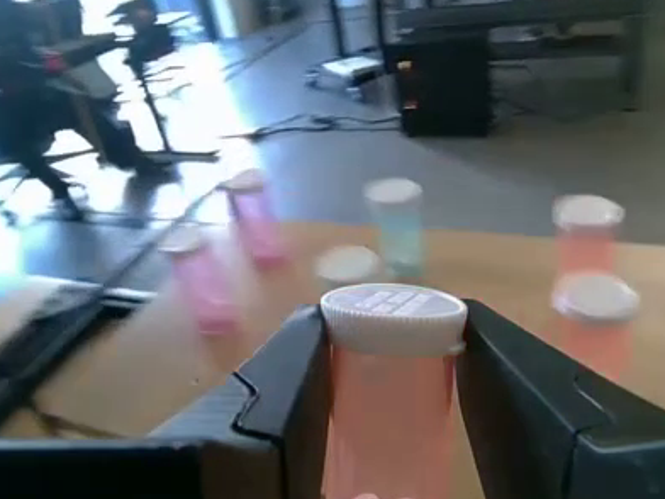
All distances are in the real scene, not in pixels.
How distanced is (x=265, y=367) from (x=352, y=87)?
350.1 centimetres

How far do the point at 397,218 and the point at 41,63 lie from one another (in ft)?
7.416

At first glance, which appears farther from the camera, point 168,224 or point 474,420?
point 168,224

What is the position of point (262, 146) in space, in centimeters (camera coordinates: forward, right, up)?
(310.5, -39.4, 58.3)

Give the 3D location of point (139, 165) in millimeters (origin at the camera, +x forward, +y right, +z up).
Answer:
(3089, -1076, 473)

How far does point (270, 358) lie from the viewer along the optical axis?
79mm

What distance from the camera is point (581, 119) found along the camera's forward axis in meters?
2.738

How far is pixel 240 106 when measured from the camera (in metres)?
3.731

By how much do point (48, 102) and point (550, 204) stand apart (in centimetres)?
235.2

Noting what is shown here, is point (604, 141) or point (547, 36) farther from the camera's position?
point (547, 36)

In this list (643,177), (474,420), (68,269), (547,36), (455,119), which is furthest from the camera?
(547,36)

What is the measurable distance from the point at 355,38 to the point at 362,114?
1.206 m

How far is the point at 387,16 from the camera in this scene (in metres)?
3.119

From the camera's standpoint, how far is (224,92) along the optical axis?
4042 millimetres

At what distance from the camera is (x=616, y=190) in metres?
2.150

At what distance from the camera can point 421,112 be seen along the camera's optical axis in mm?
2846

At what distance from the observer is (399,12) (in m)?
2.882

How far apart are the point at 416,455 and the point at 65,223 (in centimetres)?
300.3

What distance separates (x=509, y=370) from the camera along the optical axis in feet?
0.249

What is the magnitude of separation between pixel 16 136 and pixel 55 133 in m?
0.174

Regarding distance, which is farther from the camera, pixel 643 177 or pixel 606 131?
pixel 606 131

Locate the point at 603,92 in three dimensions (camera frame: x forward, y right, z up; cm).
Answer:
(297.9, 150.6, 87.3)

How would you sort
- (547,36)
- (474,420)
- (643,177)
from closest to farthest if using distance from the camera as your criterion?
1. (474,420)
2. (643,177)
3. (547,36)
